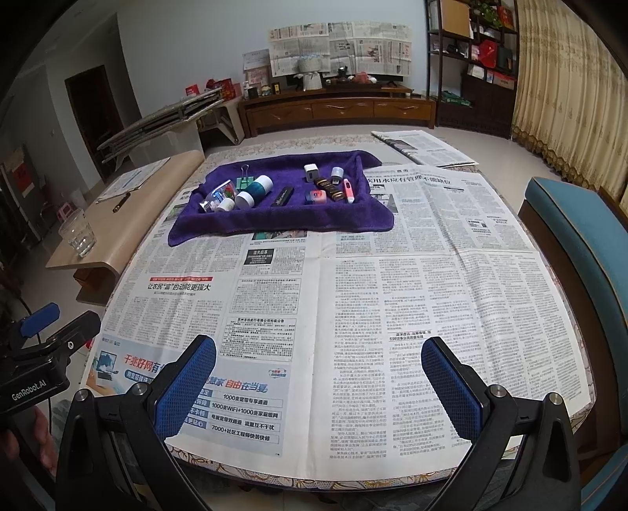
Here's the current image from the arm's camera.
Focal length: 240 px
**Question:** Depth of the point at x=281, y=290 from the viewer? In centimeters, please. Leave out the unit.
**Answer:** 29.8

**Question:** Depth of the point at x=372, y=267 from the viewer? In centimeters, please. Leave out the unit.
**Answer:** 30.6

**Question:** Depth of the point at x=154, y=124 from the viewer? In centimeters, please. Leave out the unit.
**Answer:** 104.5

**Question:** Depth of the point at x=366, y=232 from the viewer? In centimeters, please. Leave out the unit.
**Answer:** 35.1

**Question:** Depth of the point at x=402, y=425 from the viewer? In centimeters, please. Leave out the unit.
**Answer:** 18.1

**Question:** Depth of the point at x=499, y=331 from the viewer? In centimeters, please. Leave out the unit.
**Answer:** 21.9

